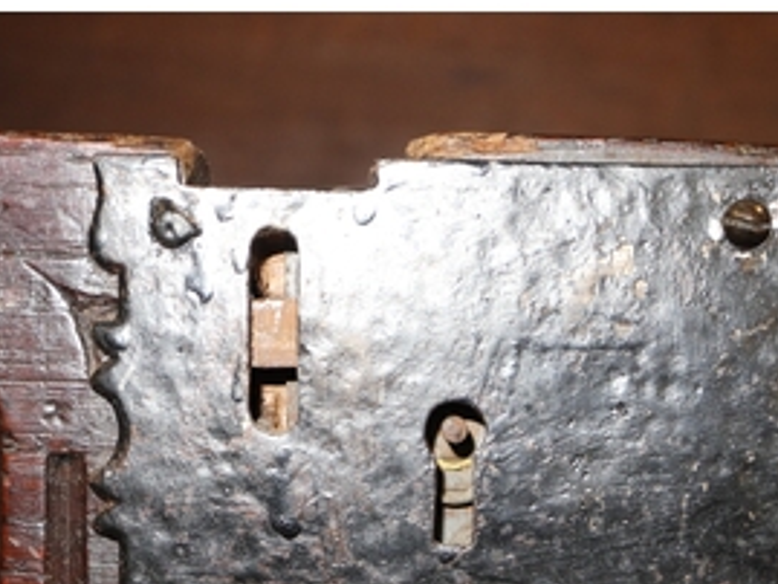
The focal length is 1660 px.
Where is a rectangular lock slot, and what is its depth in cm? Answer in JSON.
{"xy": [273, 331], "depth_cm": 37.8}
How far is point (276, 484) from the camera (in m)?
0.37
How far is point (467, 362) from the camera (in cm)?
37.4
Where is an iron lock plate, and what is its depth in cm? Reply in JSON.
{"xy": [458, 429], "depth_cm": 38.3}
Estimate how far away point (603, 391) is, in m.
0.37
